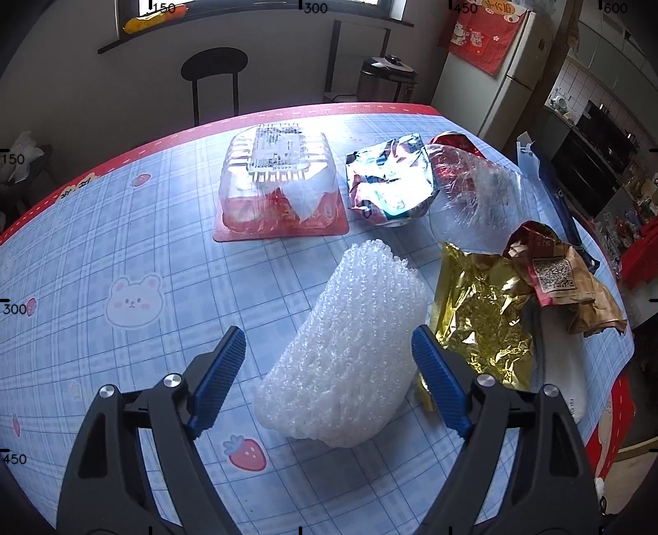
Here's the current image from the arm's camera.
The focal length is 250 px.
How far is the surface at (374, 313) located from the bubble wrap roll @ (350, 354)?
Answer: 2 centimeters
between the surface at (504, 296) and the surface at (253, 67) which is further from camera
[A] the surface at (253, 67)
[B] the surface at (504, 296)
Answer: A
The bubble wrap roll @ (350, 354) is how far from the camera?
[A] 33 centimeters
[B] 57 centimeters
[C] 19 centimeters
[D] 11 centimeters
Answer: D
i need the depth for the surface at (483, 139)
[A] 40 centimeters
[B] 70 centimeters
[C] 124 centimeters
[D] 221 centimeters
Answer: C
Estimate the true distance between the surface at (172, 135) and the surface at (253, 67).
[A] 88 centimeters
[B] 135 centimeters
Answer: A
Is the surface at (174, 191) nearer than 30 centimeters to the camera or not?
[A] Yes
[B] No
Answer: A
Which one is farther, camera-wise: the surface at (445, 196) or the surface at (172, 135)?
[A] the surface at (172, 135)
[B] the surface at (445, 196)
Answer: A
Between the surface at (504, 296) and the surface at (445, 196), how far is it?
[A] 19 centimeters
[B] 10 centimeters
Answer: B
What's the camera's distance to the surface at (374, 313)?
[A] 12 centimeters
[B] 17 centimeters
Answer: A
